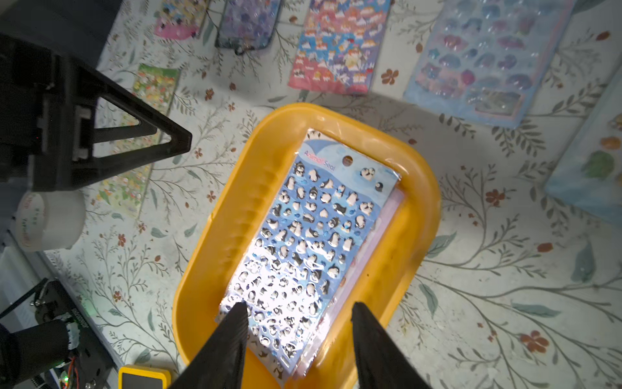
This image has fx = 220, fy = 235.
How far forward must the end effector still travel before its fingertips come level with the blue penguin sheet at column 313, row 228? No need to be exact.

11cm

How far is it from the fingertips to the pinkish sheet at column 376, row 236? No need to be exact.

12cm

Could you tell me how far to the left or right the blue penguin sheet at column 313, row 228 is from the fingers? No need to be exact.

1cm right

